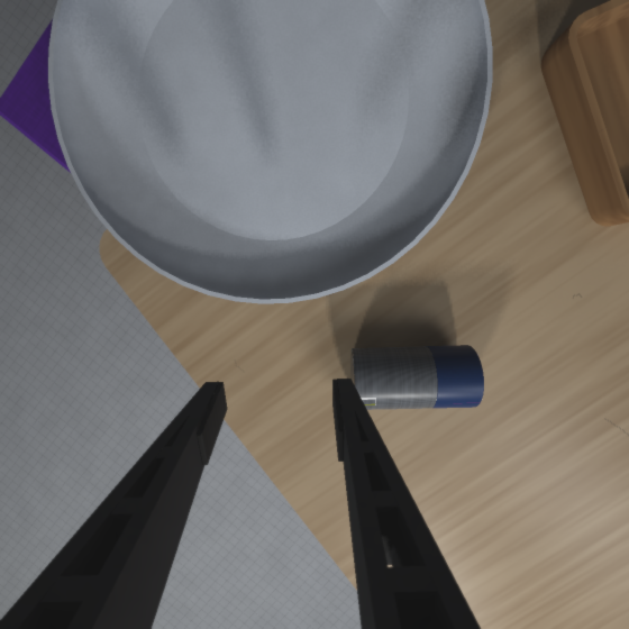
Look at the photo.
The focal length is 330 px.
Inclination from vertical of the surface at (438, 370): 63 deg
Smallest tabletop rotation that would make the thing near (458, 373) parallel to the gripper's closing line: 1 deg
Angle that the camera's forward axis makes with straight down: 6 deg
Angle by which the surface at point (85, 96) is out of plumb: 64 deg
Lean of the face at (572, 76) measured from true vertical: 0 deg
